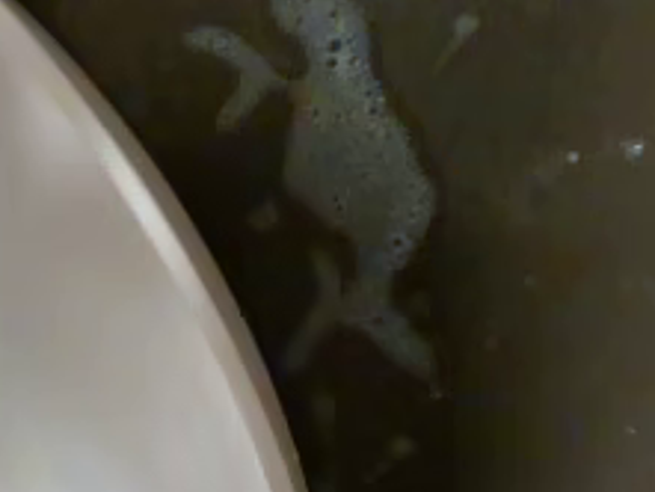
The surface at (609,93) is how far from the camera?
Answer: 79 millimeters.
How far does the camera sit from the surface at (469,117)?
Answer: 83 millimeters.
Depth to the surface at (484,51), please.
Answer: 82 millimeters.
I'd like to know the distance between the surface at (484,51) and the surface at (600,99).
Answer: 10 millimeters.
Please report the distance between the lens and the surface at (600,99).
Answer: 80 millimeters.
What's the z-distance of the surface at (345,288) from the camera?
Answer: 90 millimeters.
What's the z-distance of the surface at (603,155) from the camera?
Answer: 81 millimeters.
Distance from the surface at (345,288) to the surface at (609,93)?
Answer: 29 millimeters.
